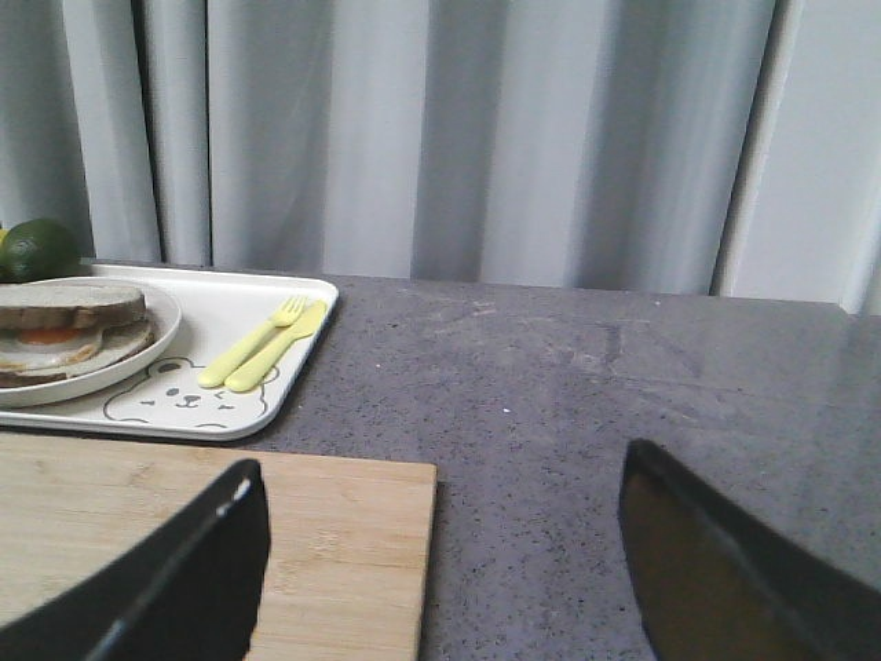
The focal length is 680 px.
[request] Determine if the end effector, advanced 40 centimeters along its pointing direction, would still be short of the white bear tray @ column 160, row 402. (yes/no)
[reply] No
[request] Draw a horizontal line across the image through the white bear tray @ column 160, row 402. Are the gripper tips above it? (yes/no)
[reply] No
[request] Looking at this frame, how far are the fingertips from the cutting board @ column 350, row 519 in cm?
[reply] Around 27.5 centimeters
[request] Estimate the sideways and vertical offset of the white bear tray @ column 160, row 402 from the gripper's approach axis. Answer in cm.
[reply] Left: 20.8 centimeters; down: 16.5 centimeters
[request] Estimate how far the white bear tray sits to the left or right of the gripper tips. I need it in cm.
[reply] Left: 20.8 centimeters
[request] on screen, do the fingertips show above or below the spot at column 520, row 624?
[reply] Above
